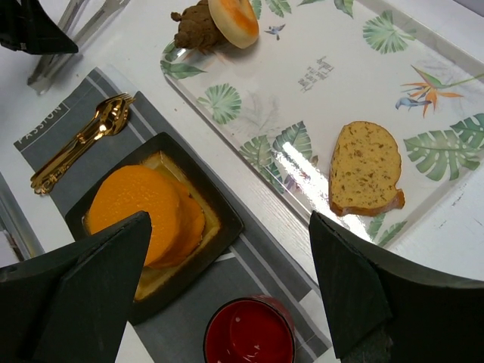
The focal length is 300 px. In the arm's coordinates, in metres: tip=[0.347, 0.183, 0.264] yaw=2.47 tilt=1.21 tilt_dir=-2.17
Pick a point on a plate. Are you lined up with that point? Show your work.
Plate: pixel (227, 221)
Spot straight below the gripper: (270, 257)
Offset right in the picture ≈ -0.053 m
Offset up in the picture ≈ 0.045 m
Picture right, in the arm's axes = (cos(yaw), sin(yaw)) = (cos(2.47), sin(2.47)) = (-0.783, 0.622)
Picture up, in the arm's axes = (-sin(yaw), cos(yaw)) = (-0.622, -0.783)
Move = offset right × picture right + offset up × picture up = -0.053 × (-0.783, 0.622) + 0.045 × (-0.622, -0.783) = (0.014, -0.068) m
Target = tip + move = (0.347, 0.183) + (0.014, -0.068) = (0.361, 0.115) m
Length of the move = √(0.014² + (-0.068)²) = 0.069 m
Lined up (within 0.02 m)? 0.069 ≥ 0.02, so no
